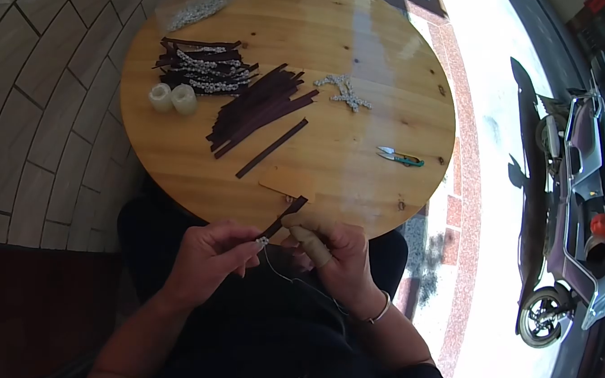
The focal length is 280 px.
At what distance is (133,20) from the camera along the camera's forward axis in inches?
21.26

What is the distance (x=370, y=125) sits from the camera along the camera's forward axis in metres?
0.523

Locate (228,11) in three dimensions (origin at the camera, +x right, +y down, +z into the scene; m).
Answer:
(-0.157, -0.418, 0.533)

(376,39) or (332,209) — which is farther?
(376,39)

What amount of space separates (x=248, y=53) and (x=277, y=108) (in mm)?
146

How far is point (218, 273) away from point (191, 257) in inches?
1.26

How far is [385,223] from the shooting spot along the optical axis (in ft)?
1.572

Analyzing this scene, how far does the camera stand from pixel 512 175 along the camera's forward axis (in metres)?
1.480

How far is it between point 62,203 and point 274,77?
1.737 ft

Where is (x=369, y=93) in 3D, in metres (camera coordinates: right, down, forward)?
(0.143, -0.196, 0.541)

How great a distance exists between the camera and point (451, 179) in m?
1.172

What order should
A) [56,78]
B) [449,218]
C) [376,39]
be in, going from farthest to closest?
[449,218] → [376,39] → [56,78]

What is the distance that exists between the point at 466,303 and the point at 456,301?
87 mm

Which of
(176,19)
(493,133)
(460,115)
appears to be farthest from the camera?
(493,133)

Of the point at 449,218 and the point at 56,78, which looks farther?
the point at 449,218

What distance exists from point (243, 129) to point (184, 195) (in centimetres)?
14.9

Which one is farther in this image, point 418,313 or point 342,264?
point 418,313

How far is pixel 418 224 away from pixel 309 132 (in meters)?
0.786

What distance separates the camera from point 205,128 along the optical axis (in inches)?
17.60

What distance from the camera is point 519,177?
1496 mm

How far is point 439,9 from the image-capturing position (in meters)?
1.620

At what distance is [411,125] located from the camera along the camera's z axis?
547 millimetres

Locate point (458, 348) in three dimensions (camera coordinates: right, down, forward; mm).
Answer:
(786, 743, 1014)
